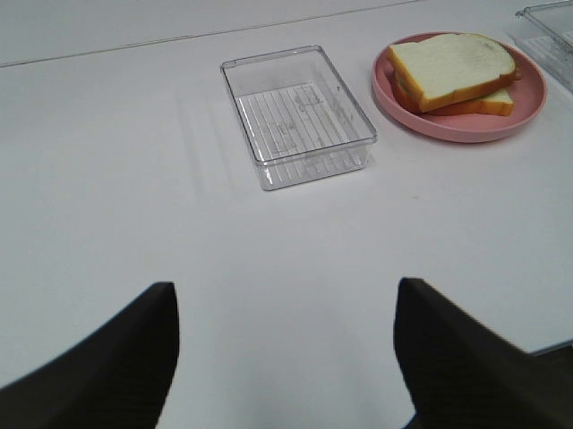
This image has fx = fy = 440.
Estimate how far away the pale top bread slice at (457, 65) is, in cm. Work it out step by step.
Physical size ~ 13.8 cm
Edges: (402, 79), (508, 53)
Size in pixels = sqrt((508 - 402)**2 + (79 - 53)**2) = 109 px
Distance = focal length * physical size / size in pixels = 440 * 13.8 / 109 = 55.7 cm
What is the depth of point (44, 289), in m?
0.404
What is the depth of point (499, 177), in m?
0.486
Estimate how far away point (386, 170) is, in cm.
49.6
